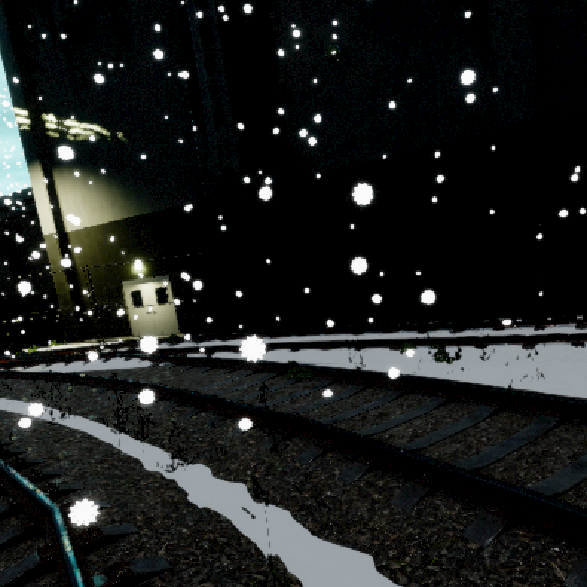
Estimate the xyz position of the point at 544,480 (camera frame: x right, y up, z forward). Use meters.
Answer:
(2.09, -1.56, 3.59)

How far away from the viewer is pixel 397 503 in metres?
3.62

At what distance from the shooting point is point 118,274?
21955 mm

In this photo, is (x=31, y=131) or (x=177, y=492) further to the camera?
(x=31, y=131)

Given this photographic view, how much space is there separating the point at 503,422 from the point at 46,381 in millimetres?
10896

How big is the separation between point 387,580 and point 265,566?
90cm

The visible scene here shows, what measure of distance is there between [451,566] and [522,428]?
251cm

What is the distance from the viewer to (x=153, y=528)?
3.89m

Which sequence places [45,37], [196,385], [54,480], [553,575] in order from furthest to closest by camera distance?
[45,37], [196,385], [54,480], [553,575]

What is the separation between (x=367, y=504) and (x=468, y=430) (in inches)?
73.3

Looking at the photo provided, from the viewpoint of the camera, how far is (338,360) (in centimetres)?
1031

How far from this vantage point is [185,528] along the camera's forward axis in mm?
3865

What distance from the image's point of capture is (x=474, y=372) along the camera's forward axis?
312 inches

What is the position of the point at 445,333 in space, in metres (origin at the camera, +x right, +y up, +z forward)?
(3.81, -1.06, 11.56)

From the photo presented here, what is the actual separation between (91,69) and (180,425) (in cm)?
1902

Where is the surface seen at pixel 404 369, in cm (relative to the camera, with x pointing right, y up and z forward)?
(216, -150, 886)

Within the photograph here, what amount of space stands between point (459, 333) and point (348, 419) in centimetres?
635

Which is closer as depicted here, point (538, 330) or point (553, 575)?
point (553, 575)

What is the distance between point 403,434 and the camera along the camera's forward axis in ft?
16.9

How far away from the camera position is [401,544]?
313cm

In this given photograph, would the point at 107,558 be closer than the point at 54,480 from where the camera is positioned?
Yes

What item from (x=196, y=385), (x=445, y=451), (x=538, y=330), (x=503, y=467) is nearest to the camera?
(x=503, y=467)

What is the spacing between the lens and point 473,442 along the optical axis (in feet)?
15.3
